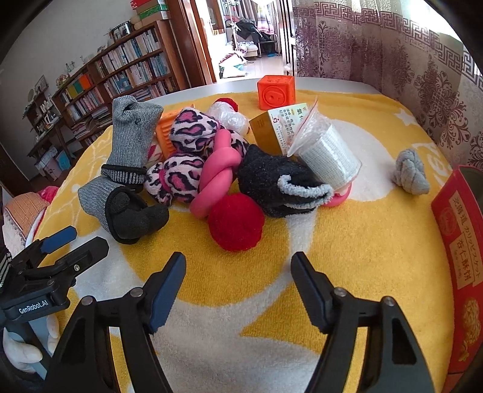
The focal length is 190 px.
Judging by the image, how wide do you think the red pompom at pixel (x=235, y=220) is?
3.9 centimeters

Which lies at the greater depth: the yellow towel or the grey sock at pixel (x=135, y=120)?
the grey sock

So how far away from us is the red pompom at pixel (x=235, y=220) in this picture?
12.2 centimeters

